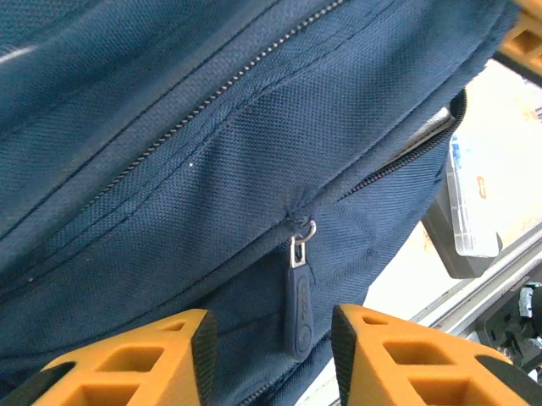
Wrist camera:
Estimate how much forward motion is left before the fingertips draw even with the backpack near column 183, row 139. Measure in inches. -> 0.6
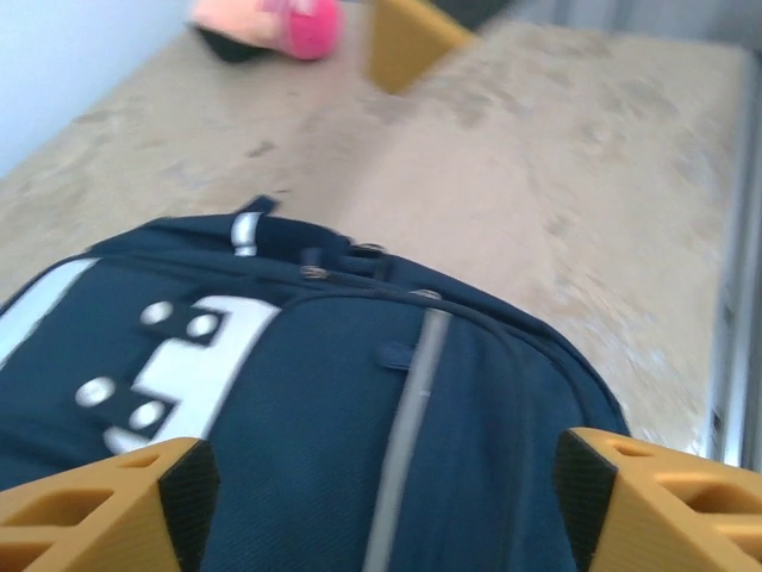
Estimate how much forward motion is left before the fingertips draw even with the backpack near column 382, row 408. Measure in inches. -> 3.9
